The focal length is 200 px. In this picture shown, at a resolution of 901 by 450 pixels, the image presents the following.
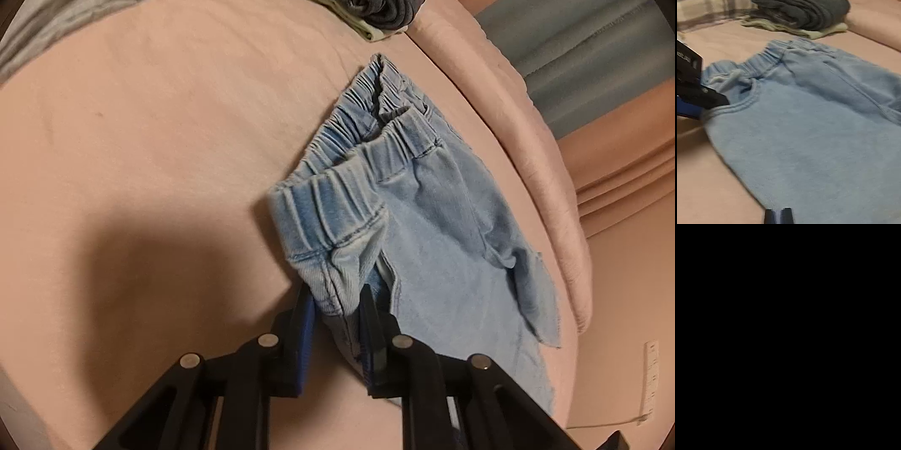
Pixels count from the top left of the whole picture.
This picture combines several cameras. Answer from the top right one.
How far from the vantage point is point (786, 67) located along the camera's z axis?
0.25 metres

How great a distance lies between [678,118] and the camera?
20.2 cm

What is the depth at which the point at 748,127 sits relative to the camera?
0.19m

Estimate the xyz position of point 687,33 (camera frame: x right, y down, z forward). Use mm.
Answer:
(-279, -242, 508)

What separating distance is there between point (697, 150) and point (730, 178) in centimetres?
4.5

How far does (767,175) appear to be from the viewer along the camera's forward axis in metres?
0.15

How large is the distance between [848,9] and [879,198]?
535mm

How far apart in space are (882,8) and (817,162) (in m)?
0.85

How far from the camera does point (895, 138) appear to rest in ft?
0.62

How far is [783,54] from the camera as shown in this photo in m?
0.26

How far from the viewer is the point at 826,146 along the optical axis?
0.17 m

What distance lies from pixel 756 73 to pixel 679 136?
0.385ft

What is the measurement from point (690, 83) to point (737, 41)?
290 mm

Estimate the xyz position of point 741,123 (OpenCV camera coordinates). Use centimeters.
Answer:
(-4.4, 1.0, 19.0)

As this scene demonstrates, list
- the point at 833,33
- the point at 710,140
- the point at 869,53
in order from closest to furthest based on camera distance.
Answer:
the point at 710,140 → the point at 869,53 → the point at 833,33

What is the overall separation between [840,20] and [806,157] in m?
0.46

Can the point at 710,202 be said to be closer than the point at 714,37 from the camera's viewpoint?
Yes

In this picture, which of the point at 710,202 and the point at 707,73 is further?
the point at 707,73

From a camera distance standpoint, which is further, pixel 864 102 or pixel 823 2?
pixel 823 2

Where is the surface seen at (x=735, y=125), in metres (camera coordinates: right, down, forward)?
(-0.050, 0.011, 0.187)

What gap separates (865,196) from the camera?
5.36 inches

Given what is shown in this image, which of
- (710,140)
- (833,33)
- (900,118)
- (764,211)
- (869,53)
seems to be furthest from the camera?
(833,33)

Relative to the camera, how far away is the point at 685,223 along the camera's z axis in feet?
0.36
